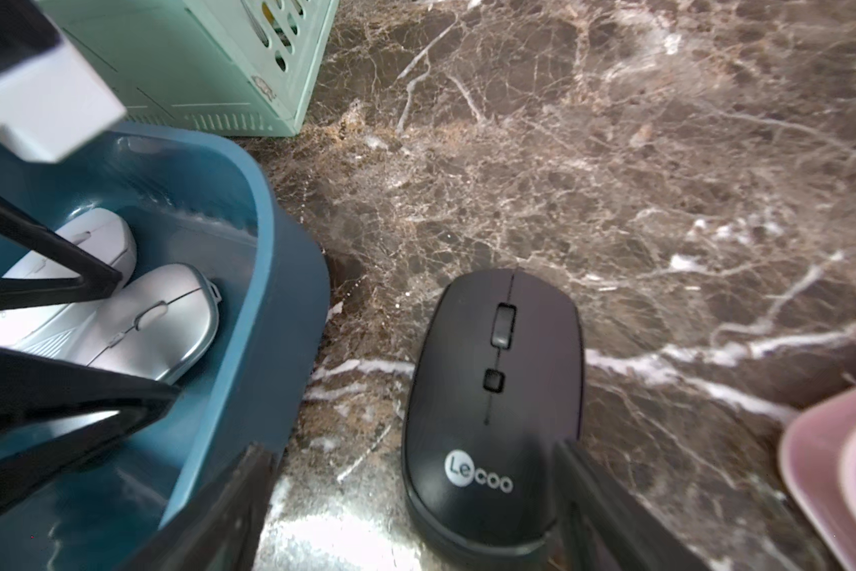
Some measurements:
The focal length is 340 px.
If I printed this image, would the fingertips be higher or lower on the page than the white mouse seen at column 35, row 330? Lower.
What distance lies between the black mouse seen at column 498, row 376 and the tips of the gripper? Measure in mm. 40 millimeters.
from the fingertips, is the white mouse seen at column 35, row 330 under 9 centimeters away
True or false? False.
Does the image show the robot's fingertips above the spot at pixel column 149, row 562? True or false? True.
